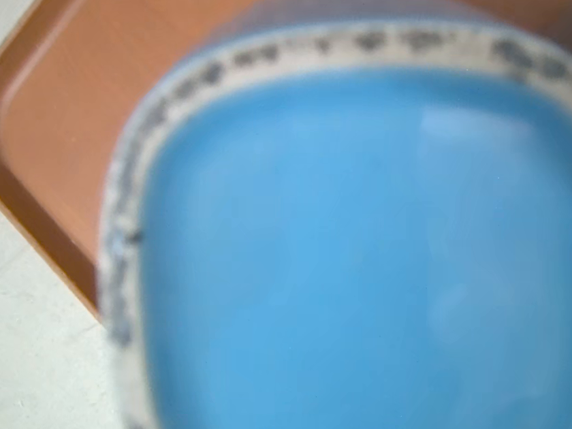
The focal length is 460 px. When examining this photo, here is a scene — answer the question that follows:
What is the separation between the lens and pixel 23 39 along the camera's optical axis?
0.729 feet

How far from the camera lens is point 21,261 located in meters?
0.240

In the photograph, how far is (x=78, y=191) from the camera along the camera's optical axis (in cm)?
22.6

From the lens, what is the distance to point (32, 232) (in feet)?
0.730

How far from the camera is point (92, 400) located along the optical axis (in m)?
0.232

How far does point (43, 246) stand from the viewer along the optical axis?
0.724ft

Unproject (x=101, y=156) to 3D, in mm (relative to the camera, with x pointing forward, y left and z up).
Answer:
(222, 81, 26)

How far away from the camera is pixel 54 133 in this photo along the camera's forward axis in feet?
0.747

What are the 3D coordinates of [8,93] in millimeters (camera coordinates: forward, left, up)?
(232, 127, 54)

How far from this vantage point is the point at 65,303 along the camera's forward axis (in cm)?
23.4

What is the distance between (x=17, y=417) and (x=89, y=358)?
44 millimetres

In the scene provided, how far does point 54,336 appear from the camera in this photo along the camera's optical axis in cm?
23.6

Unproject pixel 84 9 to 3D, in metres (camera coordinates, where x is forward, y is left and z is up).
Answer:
(0.221, 0.091, 0.090)
